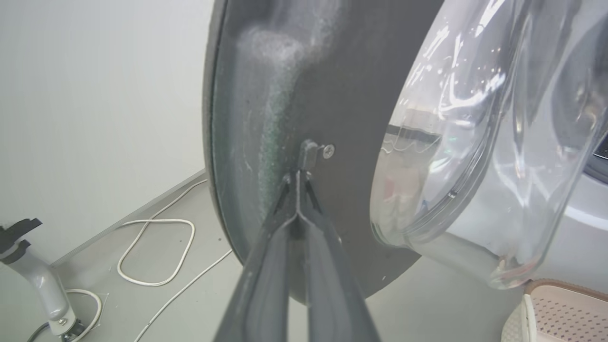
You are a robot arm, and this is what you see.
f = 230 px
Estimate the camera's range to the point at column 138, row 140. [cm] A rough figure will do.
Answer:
Roughly 77 centimeters.
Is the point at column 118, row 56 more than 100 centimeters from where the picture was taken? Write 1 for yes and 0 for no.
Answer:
0
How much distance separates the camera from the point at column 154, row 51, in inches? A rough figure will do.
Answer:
Roughly 28 inches.
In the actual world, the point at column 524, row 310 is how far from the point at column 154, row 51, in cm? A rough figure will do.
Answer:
Roughly 110 centimeters.
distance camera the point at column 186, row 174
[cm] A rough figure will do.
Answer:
Roughly 95 centimeters.
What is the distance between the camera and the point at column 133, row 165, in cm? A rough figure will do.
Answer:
Roughly 79 centimeters.
